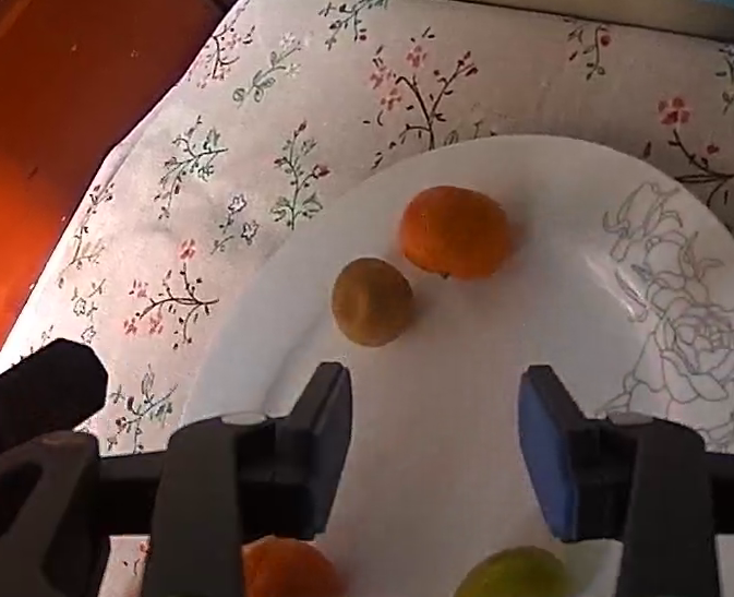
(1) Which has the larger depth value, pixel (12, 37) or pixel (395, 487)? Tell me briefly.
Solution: The more distant is pixel (12, 37).
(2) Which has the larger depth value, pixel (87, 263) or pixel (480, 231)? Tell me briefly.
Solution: The more distant is pixel (87, 263).
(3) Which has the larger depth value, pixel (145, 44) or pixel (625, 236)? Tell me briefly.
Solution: The more distant is pixel (145, 44).
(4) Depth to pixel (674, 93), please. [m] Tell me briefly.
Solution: I'd say 0.237 meters.
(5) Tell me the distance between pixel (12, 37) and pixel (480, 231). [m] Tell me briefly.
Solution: Estimated: 0.278 meters.
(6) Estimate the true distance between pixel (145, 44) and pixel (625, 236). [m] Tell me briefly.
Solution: Close to 0.309 meters.
